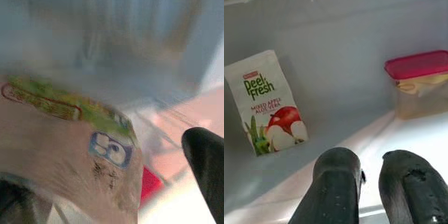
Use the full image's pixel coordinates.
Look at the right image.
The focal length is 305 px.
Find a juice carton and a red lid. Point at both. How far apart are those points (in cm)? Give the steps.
Juice carton: at (267, 100), depth ≈ 39.0 cm
Red lid: at (424, 65), depth ≈ 41.7 cm
Difference in the image plane ≈ 21.4 cm
Depth difference = 41.7 - 39.0 = 2.7 cm
Total distance = √(difference in the image plane² + depth difference²) = √(21.4² + 2.7²) = 21.6 cm
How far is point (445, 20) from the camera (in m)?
0.414
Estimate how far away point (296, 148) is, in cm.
40.1
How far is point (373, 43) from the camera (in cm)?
43.3
